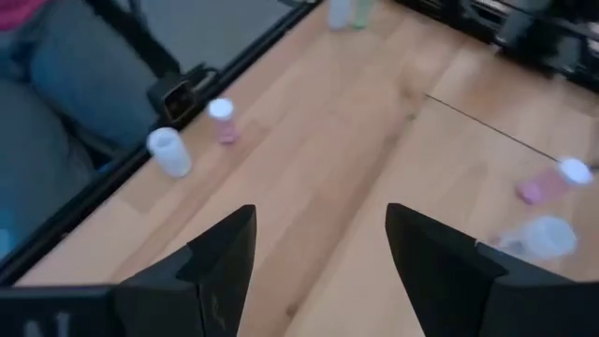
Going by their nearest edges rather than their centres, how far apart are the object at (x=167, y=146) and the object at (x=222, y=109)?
1.6 inches
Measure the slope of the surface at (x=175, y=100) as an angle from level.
82 degrees
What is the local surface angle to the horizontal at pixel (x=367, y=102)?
0 degrees
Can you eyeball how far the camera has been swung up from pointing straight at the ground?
28 degrees
